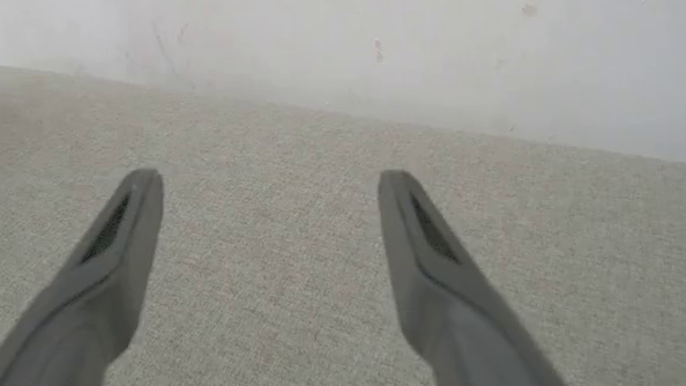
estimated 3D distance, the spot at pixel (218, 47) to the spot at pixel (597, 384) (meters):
0.502
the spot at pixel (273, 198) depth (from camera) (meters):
0.324
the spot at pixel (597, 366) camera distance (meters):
0.223
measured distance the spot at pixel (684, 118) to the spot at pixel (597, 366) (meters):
0.312
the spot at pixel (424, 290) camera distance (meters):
0.090
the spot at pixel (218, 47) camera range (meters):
0.604
